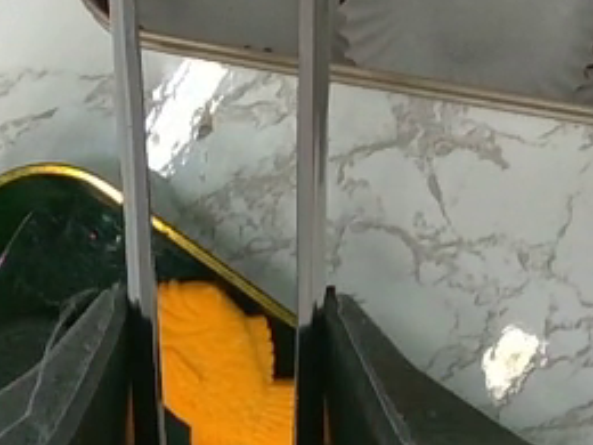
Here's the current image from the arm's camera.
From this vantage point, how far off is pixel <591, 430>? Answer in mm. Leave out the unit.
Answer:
251
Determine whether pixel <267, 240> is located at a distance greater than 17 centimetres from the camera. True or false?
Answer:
True
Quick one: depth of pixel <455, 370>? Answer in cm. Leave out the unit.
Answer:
25.4
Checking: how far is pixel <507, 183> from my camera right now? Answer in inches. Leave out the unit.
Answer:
9.7
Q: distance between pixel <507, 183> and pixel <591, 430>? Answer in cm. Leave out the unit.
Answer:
7.2
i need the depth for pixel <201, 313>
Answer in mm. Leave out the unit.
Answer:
239
